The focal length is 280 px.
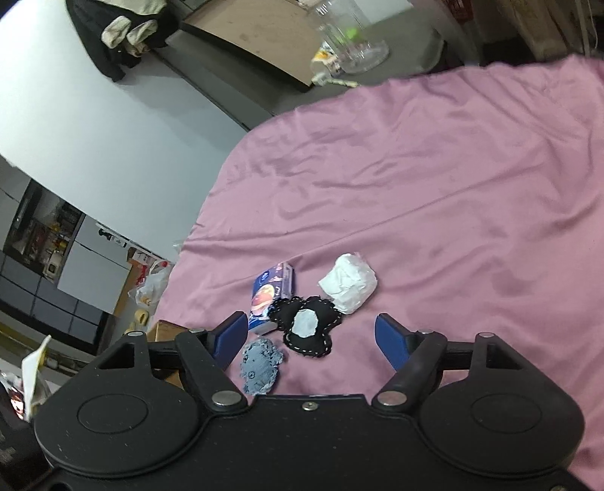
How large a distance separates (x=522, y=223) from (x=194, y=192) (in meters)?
1.543

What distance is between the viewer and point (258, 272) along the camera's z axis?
357 mm

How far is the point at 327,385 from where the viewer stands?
21.6 cm

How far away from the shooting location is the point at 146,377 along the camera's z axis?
0.058 meters

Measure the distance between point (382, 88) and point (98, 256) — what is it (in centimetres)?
260.3

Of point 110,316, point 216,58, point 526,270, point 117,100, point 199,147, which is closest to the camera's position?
point 526,270

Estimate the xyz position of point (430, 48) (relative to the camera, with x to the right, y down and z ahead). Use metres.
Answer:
(0.225, -0.376, 0.391)

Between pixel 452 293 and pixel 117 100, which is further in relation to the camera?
pixel 117 100

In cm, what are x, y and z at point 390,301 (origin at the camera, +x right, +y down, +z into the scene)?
(6.4, 4.1, 21.6)

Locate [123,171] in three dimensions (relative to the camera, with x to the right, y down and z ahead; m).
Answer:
(-0.944, -0.391, 1.152)

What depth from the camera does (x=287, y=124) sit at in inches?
19.18

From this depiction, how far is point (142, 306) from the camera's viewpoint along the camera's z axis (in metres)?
1.321

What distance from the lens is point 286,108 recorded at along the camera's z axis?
25.19 inches

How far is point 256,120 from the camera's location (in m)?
1.474

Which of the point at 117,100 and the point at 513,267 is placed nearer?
the point at 513,267

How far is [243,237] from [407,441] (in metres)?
0.397

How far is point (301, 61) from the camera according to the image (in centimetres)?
61.6

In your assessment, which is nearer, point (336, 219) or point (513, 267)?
point (513, 267)

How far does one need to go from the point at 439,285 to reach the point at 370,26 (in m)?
0.530

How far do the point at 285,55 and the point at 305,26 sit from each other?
0.174 m

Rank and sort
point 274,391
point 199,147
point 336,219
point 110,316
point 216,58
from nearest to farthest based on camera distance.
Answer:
point 274,391, point 336,219, point 216,58, point 199,147, point 110,316

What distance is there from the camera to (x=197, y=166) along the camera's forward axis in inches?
56.48

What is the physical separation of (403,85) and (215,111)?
1440 millimetres
